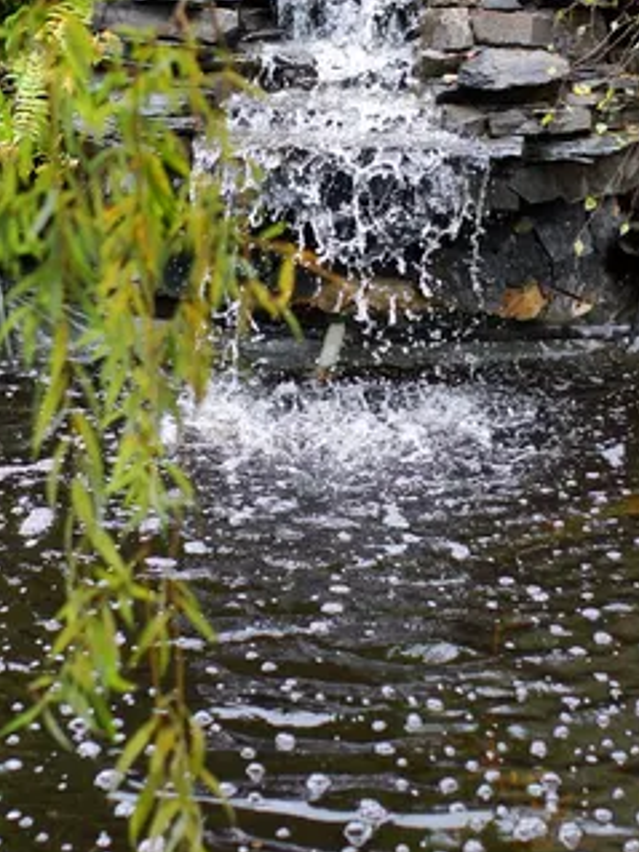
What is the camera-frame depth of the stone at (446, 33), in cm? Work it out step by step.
Opposite edges: (419, 29), (472, 30)
Actual size across the view: about 25.5 cm
Size in the image = sqrt((472 - 419)^2 + (30 - 29)^2) = 53 px
Focal length: about 1490 px
Depth = focal length * actual size / size in the image = 1490 * 25.5 / 53 = 716.9 cm
